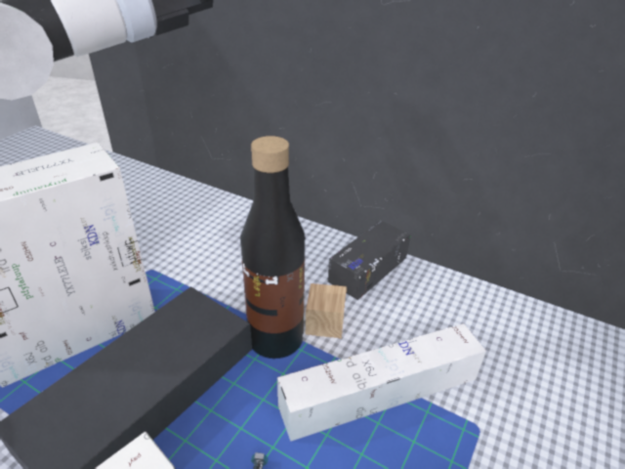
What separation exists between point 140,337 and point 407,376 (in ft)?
0.84

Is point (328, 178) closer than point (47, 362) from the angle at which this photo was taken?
No

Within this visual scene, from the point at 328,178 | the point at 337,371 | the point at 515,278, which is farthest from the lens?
the point at 328,178

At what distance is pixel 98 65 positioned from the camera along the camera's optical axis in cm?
101.5

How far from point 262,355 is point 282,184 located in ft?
0.66

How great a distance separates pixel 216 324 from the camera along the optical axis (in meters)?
0.49

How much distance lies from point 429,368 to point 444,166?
1.271 feet

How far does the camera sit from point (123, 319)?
20.51 inches

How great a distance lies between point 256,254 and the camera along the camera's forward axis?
16.83 inches

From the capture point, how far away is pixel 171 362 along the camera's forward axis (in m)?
0.45

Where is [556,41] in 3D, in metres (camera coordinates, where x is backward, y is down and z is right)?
(-0.589, -0.233, 0.294)

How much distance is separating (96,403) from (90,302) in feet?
0.36

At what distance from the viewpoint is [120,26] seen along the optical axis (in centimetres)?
52.3

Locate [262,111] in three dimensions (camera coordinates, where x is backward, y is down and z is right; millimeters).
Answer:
(-866, -217, -89)

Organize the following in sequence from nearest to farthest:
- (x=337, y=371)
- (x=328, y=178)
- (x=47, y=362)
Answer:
(x=337, y=371) < (x=47, y=362) < (x=328, y=178)

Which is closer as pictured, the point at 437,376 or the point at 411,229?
the point at 437,376

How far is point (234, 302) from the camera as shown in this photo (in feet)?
1.89

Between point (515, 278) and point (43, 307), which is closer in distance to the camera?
point (43, 307)

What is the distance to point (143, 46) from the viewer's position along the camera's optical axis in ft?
3.03

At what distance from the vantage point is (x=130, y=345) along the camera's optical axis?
466 millimetres

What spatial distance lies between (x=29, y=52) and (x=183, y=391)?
36.1cm

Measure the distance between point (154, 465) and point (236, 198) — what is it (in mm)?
525

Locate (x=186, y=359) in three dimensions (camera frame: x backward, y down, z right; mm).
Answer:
(-455, 116, -118)
